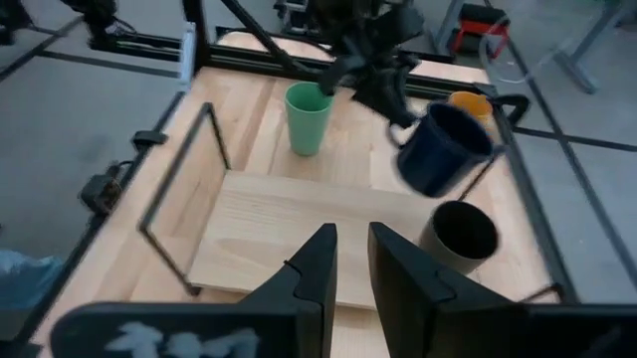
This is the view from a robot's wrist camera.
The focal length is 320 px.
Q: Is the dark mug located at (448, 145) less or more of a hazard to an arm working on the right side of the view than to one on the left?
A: More.
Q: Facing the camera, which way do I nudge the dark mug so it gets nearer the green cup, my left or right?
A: Right.
